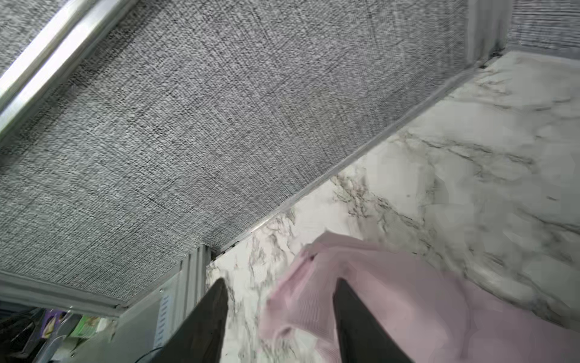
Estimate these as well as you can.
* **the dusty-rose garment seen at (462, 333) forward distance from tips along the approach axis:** 1.8 in.
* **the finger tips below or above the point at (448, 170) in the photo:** Below.
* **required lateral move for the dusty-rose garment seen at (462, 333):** Right.
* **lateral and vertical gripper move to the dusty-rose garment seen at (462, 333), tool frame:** 6.8 in right, 4.9 in down.
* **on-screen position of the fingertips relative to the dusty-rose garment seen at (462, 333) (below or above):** Above.
